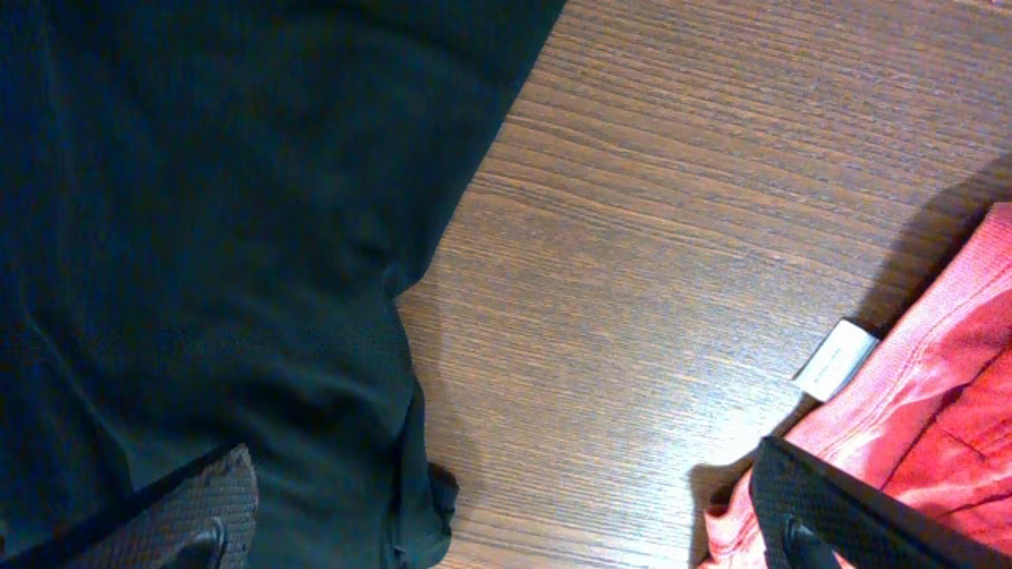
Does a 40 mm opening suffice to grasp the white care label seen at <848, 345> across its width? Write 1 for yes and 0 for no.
1

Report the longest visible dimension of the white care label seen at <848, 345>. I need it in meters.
0.034

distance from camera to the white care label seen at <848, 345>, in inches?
8.4

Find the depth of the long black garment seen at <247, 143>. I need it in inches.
7.7

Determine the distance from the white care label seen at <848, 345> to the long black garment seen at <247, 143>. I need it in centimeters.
25.5

